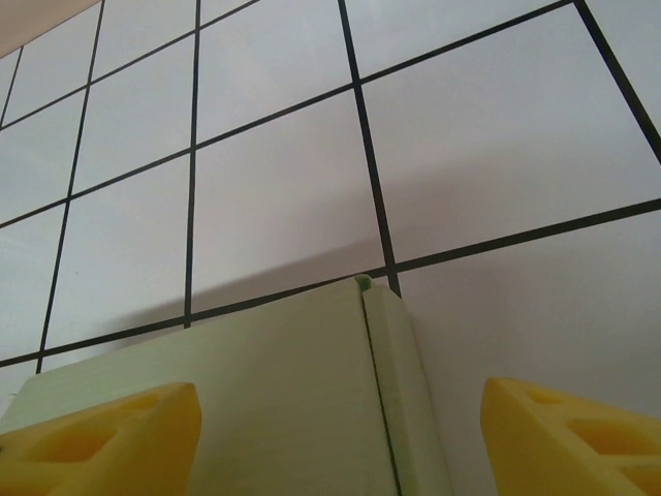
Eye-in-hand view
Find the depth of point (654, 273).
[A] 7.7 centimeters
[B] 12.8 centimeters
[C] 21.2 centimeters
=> [B]
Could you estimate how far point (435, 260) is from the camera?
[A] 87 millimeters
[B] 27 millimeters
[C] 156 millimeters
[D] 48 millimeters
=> [C]
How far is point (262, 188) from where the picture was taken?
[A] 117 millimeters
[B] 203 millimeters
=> [B]
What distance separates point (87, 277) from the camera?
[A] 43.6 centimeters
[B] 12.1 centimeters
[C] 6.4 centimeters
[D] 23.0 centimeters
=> [D]
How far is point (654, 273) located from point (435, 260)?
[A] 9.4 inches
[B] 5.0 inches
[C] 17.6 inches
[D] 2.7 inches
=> [D]
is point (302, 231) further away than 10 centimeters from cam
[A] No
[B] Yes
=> [B]
